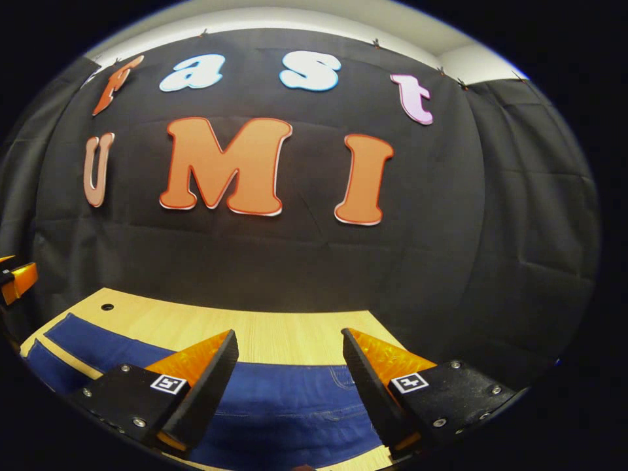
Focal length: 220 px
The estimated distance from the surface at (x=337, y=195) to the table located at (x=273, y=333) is 498 millimetres.
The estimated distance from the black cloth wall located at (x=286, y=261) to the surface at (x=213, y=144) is 438 millimetres.
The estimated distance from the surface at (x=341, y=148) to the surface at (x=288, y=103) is 217 millimetres.
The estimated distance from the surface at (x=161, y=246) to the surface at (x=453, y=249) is 1055 millimetres.
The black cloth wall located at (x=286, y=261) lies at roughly 619 millimetres from the camera.
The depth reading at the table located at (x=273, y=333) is 547 millimetres.
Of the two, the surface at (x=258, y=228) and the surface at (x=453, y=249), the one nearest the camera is the surface at (x=258, y=228).
